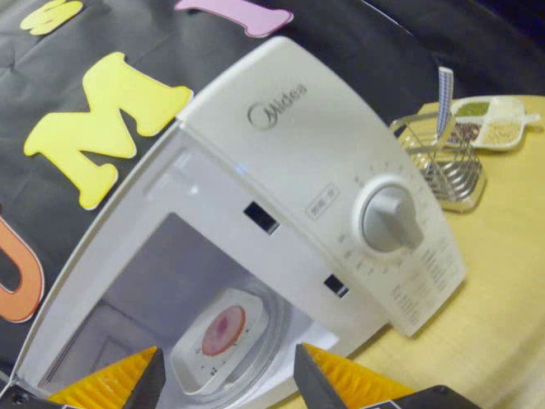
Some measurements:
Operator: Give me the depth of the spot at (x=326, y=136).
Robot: 0.13 meters.
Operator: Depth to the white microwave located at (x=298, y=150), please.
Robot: 0.12 meters.
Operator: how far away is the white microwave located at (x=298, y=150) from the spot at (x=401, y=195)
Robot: 0.07 meters.
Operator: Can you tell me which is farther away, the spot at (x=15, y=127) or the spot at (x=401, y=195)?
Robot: The spot at (x=15, y=127).
